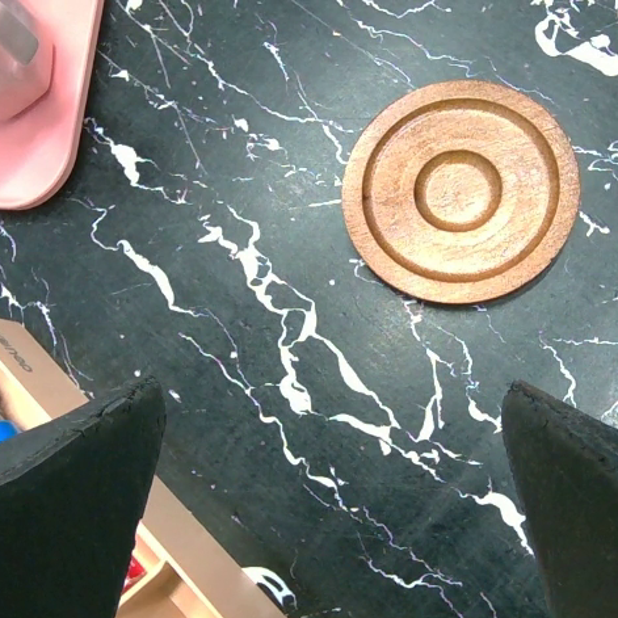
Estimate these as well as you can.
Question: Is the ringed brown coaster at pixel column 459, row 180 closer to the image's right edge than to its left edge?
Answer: yes

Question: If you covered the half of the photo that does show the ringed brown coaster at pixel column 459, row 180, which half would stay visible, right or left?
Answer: left

